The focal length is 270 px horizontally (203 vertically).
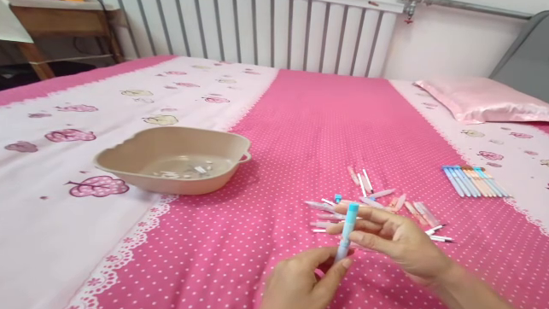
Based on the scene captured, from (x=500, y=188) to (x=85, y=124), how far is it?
1.03 m

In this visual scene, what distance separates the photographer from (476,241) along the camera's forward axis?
0.37 m

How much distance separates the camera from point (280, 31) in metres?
1.76

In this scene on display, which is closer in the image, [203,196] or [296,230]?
[296,230]

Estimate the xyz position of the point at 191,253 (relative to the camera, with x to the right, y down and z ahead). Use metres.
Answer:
(-0.107, 0.177, 0.386)

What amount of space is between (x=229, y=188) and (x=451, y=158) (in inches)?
23.40

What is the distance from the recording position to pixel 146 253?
15.53 inches

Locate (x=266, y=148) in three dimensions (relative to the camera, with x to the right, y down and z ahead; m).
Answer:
(-0.015, -0.019, 0.710)

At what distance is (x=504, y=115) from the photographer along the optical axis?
0.94m

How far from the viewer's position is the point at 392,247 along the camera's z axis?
231 mm

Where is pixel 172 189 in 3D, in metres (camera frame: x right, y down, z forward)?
(-0.171, 0.084, 0.531)

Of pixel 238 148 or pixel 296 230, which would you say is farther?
pixel 238 148

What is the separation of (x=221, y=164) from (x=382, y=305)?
45.9 cm

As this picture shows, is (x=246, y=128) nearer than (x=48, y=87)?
Yes

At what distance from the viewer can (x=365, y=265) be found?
33.9 cm

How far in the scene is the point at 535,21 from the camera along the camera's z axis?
1282 millimetres

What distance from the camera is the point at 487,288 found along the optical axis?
0.628ft

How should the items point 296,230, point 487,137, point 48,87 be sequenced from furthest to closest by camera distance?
point 48,87
point 487,137
point 296,230

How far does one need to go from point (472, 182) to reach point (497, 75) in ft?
5.02

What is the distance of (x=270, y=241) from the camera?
0.40 metres

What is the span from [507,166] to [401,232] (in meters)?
0.64

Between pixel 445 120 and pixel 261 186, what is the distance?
2.906ft

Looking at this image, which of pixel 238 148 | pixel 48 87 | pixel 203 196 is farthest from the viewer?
pixel 48 87
